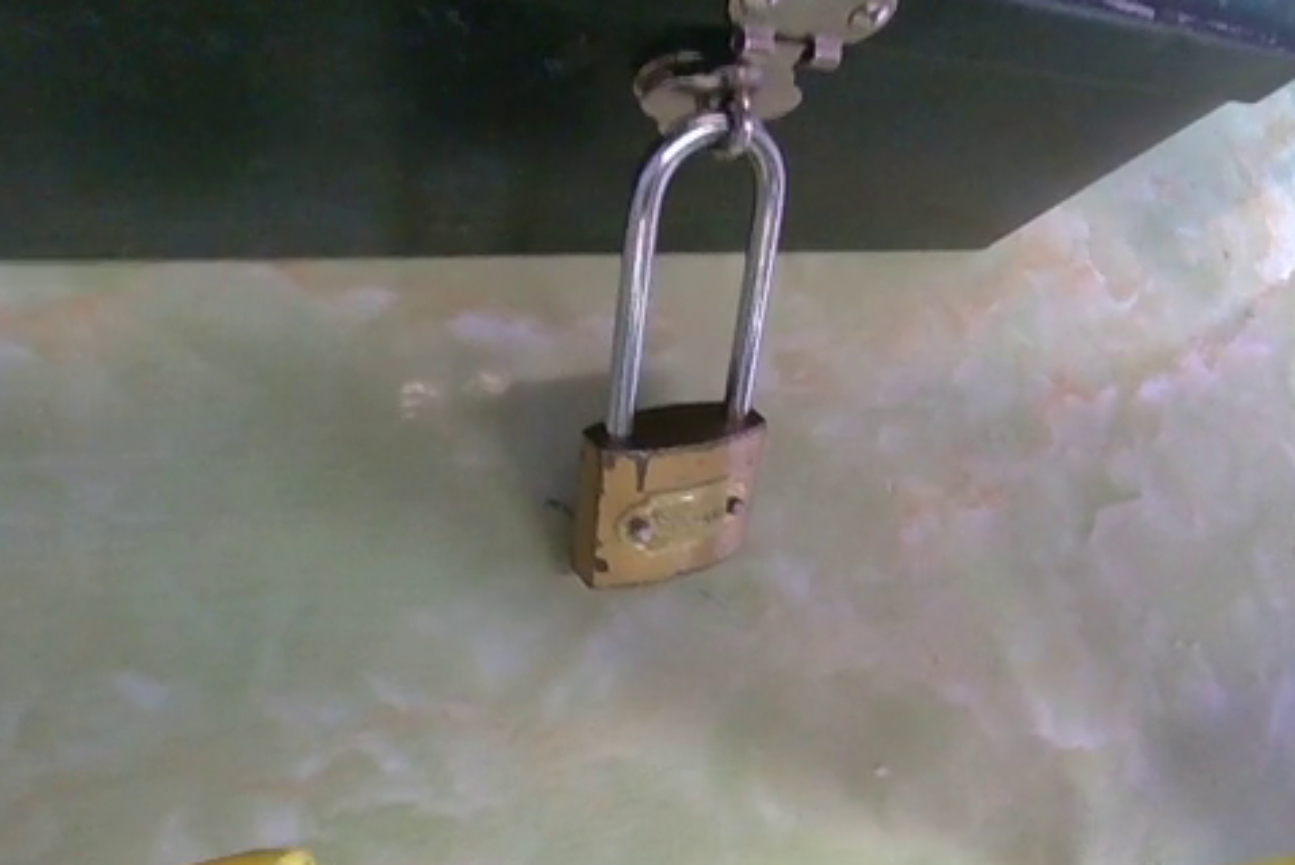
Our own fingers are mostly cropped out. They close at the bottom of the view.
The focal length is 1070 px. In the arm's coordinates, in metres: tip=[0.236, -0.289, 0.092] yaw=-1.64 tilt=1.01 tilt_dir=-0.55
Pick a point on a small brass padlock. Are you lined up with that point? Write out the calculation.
Small brass padlock: at (667, 470)
Spot straight below the gripper: (489, 853)
Gap right in the image ≈ 0.011 m
Gap up in the image ≈ 0.055 m
Image right, in the arm's axes = (cos(yaw), sin(yaw)) = (cos(-1.64), sin(-1.64)) = (-0.069, -0.998)
Image up, in the arm's axes = (-sin(yaw), cos(yaw)) = (0.998, -0.069)
Move = gap right × image right + gap up × image up = 0.011 × (-0.069, -0.998) + 0.055 × (0.998, -0.069) = (0.054, -0.015) m
Goal = tip + move = (0.236, -0.289) + (0.054, -0.015) = (0.290, -0.304) m
Length of the move = √(0.054² + (-0.015)²) = 0.056 m
Lined up (within 0.02 m)? 0.056 ≥ 0.02, so no
